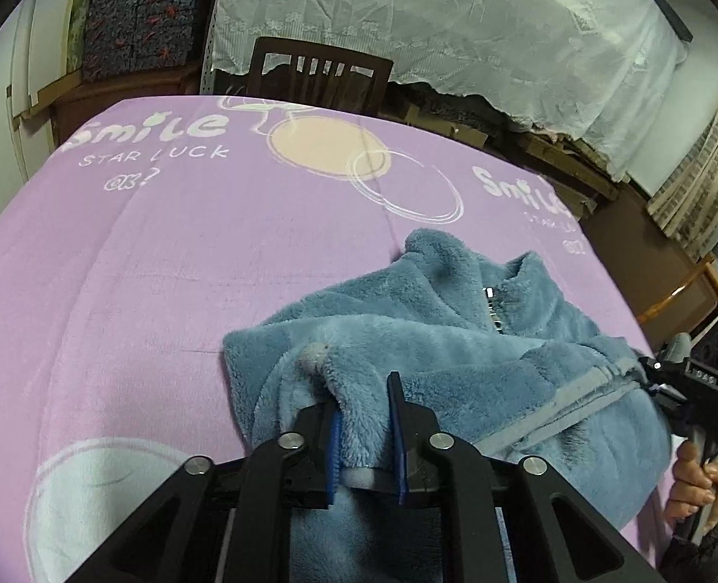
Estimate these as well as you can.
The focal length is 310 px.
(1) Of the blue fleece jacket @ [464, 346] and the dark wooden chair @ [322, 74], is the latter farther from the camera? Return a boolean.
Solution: true
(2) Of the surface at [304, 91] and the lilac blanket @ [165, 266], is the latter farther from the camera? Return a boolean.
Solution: false
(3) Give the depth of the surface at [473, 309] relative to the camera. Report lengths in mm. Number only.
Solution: 194
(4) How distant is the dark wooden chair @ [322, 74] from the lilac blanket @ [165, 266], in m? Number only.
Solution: 0.792
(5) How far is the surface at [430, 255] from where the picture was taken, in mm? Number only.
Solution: 207
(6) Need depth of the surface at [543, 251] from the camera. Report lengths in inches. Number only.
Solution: 14.2
